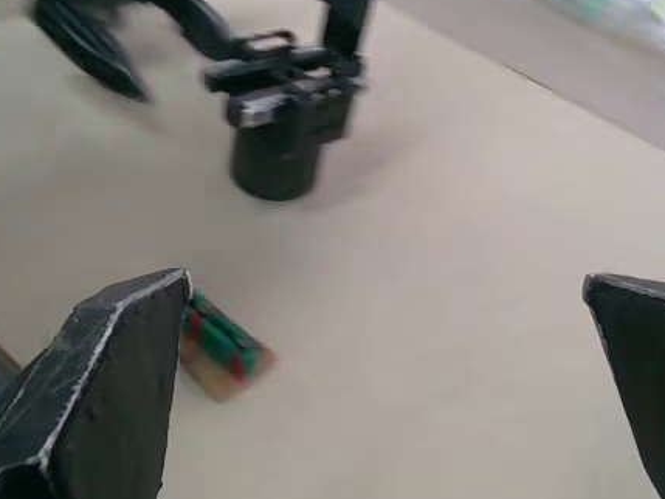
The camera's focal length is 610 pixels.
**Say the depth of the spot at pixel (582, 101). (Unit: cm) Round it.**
About 45 cm.

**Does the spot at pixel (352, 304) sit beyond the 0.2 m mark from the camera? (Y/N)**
Y.

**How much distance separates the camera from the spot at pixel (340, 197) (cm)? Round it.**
About 32 cm.

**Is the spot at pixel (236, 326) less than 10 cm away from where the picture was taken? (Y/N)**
N.

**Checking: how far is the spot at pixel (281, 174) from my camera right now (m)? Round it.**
About 0.30 m.

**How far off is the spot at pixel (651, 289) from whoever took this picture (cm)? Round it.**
About 9 cm.

